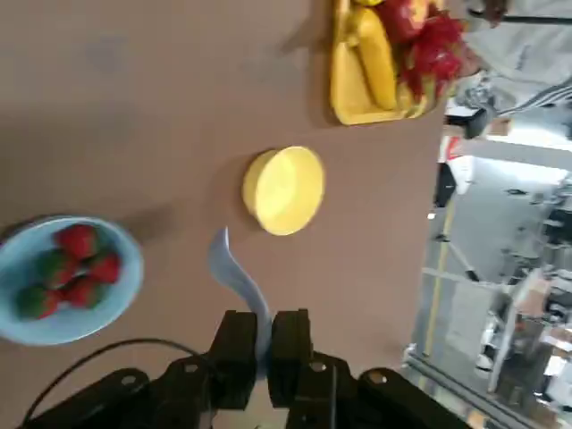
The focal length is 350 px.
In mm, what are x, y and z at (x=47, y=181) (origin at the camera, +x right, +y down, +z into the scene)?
(-215, -32, 306)

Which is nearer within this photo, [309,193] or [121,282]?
[121,282]

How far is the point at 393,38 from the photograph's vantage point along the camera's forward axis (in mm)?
505

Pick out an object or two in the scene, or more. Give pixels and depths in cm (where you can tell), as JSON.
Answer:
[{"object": "blue bowl", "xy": [35, 323], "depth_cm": 30.6}, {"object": "yellow bowl", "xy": [283, 190], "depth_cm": 50.2}, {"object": "spoon", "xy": [234, 273]}]

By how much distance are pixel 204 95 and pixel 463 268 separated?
2670mm

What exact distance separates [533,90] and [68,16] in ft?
4.533

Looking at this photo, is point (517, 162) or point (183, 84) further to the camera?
point (517, 162)

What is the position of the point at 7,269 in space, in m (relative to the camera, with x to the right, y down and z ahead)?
(-0.239, 0.044, 0.291)

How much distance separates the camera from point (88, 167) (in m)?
0.325

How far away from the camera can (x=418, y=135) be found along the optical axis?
72.5cm

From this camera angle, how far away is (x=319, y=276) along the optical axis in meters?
0.629

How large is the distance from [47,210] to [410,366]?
41.76 inches

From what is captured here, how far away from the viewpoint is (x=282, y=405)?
0.395 feet

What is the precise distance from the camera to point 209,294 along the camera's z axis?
46.8 centimetres

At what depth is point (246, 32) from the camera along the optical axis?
39.5cm

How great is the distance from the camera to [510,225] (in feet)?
15.577

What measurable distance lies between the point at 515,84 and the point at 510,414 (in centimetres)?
102.9

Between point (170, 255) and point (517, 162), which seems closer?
point (170, 255)
